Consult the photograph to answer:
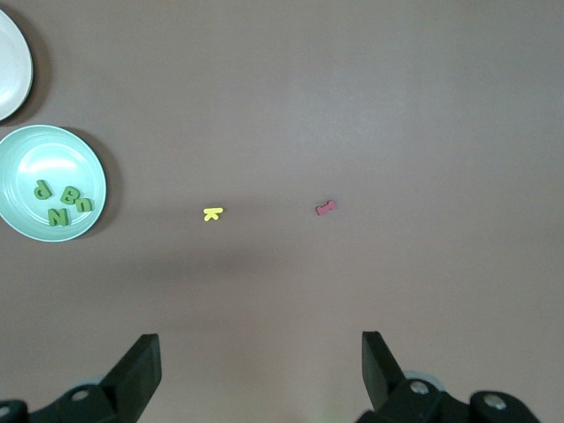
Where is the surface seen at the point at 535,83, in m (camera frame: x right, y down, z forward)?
(0.431, -0.218, 0.576)

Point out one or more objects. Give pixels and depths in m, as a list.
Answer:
- green letters (57, 218): 0.602 m
- green plate (43, 153): 0.589 m

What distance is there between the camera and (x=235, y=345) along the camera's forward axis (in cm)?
65.2

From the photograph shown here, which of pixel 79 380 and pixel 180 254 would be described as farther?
pixel 79 380

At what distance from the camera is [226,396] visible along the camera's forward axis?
0.669 metres

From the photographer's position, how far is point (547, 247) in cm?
62.0

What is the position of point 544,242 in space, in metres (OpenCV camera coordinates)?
(0.483, 0.056, 0.619)

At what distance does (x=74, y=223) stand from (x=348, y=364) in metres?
0.569

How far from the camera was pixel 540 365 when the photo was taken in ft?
2.159

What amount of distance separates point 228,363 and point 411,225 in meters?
0.431

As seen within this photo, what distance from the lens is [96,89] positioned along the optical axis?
57.9 centimetres

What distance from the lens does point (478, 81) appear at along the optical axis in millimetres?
575

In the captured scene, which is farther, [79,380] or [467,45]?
[79,380]

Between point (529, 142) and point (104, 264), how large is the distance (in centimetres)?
79.0

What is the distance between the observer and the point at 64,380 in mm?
663

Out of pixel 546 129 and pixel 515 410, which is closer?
pixel 515 410

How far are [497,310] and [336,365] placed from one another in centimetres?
32.2

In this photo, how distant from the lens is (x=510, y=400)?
9.3cm
